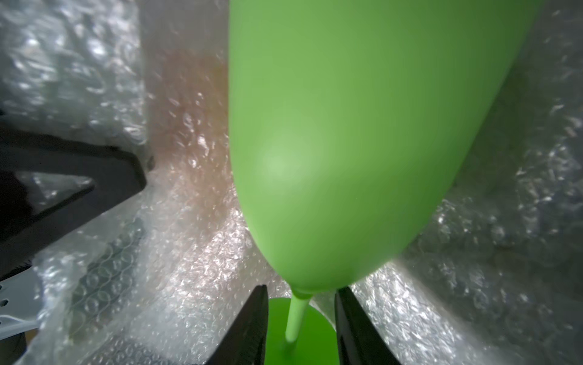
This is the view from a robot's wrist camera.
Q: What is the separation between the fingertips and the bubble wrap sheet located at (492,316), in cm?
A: around 7.8 cm
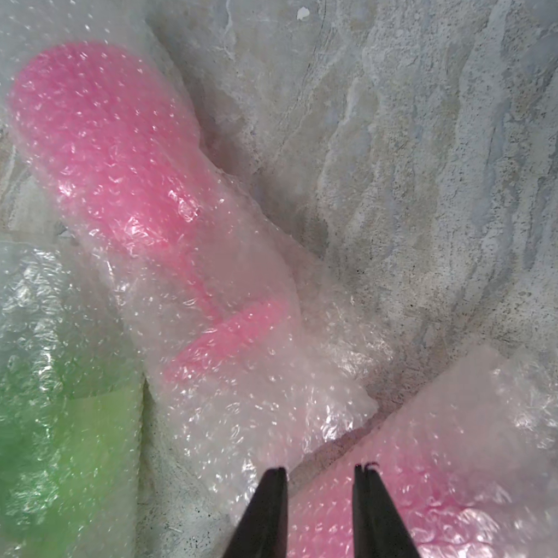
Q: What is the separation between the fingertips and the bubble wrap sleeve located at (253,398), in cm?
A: around 7.8 cm
